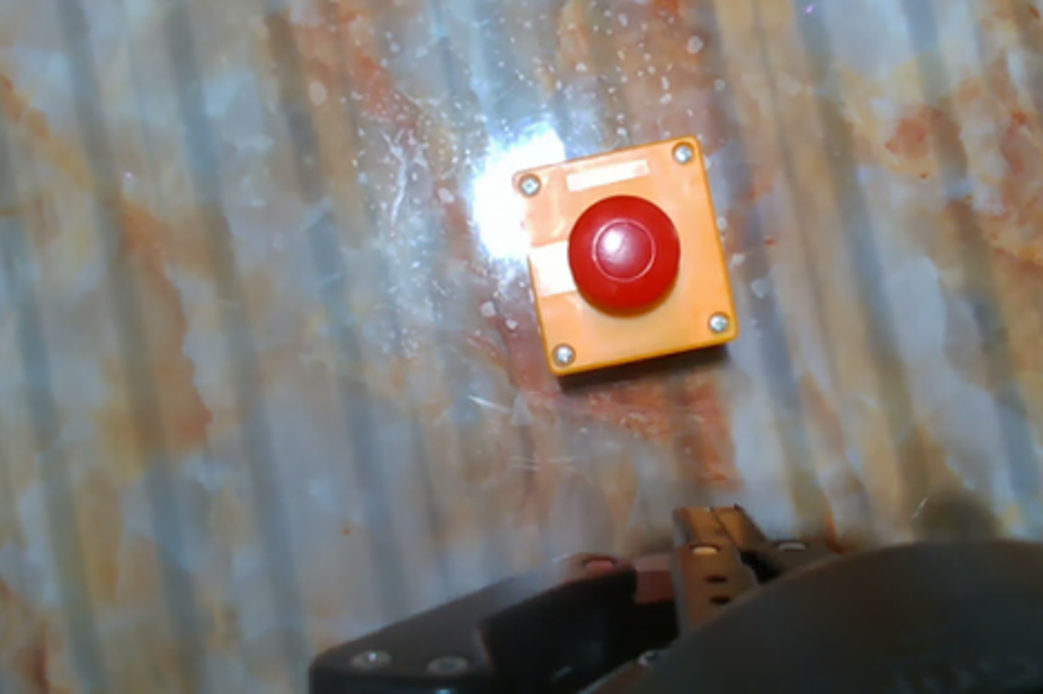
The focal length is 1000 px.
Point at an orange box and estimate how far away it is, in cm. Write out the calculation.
Pixel: (597, 339)
Endpoints: (603, 153), (645, 356)
Apparent size = √((645 - 603)² + (356 - 153)²) = 207 px
Physical size ≈ 7.7 cm
Depth = focal length · physical size / apparent size = 1000 · 7.7 / 207 = 37.2 cm
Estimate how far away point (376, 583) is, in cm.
43.2
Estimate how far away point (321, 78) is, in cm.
44.3
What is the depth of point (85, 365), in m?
0.442
